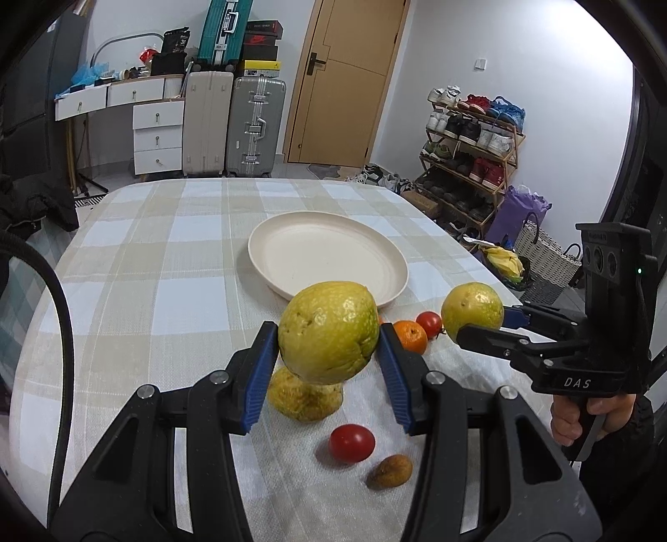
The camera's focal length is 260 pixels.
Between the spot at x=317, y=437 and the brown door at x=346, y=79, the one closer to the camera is the spot at x=317, y=437.
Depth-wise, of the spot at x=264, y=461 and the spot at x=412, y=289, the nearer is the spot at x=264, y=461.
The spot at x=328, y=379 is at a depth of 10.6 centimeters.
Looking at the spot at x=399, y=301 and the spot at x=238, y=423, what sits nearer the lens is the spot at x=238, y=423.
